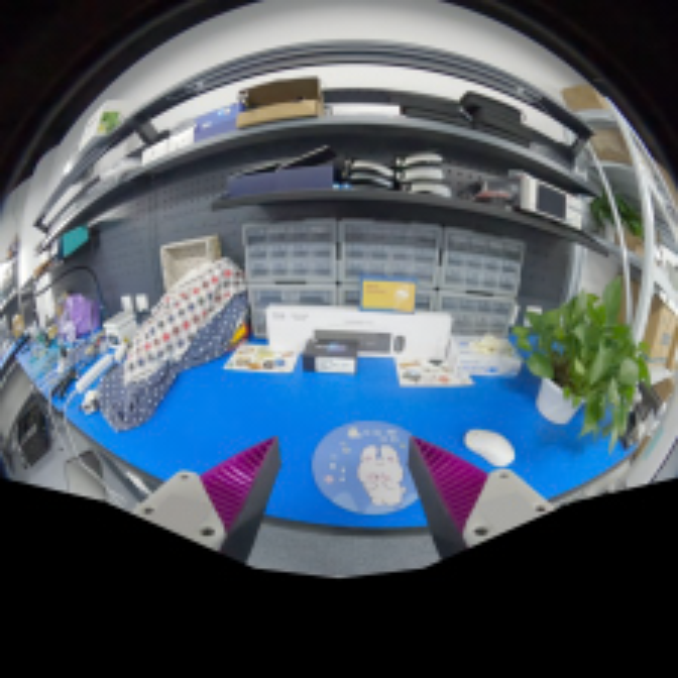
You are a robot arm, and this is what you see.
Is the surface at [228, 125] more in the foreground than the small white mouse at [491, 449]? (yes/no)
No
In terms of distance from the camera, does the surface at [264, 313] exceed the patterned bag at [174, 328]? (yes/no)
Yes
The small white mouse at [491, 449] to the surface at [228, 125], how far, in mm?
1050
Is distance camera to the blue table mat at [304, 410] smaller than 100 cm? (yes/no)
Yes
